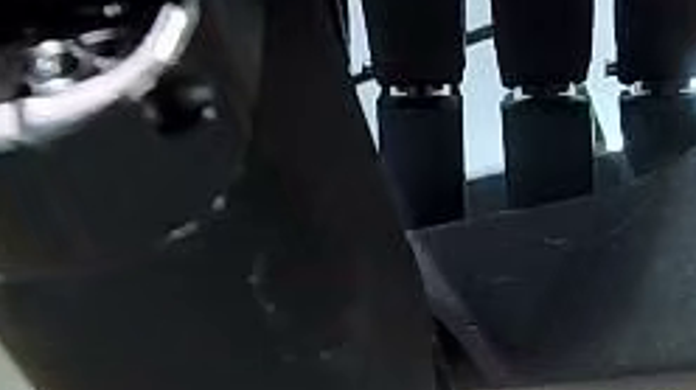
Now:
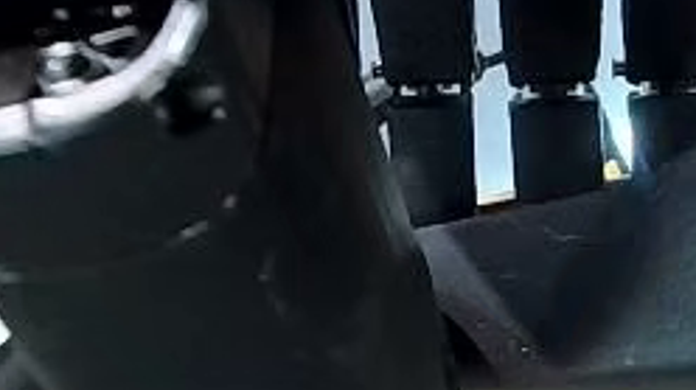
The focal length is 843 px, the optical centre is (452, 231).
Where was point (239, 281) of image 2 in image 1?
on the gripper
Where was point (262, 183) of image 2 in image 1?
on the gripper
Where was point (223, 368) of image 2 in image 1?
on the gripper
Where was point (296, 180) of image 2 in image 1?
on the gripper
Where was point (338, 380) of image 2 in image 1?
on the gripper
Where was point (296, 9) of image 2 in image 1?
on the gripper
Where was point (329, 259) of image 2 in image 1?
on the gripper
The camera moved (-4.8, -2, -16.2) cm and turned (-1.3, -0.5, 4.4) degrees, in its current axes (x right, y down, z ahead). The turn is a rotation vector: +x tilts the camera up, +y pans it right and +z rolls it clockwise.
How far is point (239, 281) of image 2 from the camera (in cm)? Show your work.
In image 1: it moves with the camera, so can't triangulate
Depth ~ 6.2 cm
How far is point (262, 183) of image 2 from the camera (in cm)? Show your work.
In image 1: it moves with the camera, so can't triangulate
Depth ~ 5.9 cm
